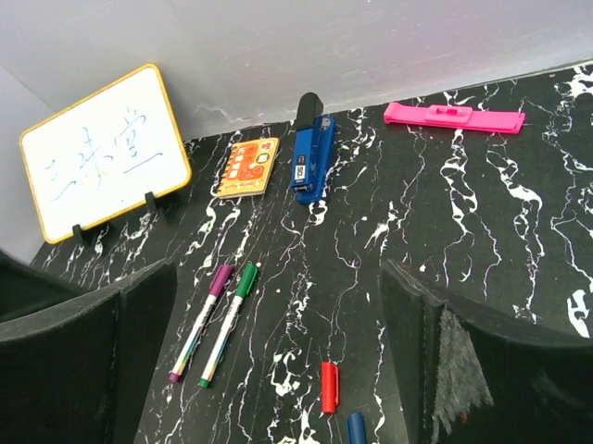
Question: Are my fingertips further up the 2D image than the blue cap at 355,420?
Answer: yes

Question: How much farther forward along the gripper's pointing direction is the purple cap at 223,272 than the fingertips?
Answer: roughly 15.6 cm

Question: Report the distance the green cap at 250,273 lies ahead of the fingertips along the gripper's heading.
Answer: roughly 14.5 cm

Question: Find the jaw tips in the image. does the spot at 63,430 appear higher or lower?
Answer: lower

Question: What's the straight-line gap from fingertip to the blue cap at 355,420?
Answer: roughly 20.7 cm

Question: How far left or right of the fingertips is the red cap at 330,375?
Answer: 3.8 cm right

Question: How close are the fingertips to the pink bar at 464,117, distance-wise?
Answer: roughly 36.5 cm

